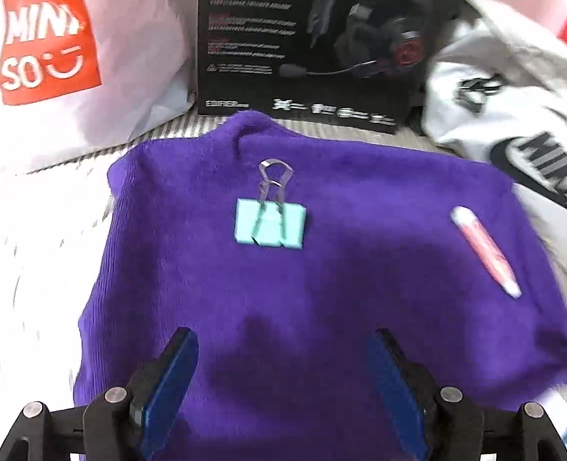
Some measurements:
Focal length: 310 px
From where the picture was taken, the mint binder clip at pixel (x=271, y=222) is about 7.6 inches away.
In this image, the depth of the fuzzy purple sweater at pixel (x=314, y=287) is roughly 7.3 inches.
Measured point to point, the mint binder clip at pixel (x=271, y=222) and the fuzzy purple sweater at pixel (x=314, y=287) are 1.9 inches apart.
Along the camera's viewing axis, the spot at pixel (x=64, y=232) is 7.4 inches out.
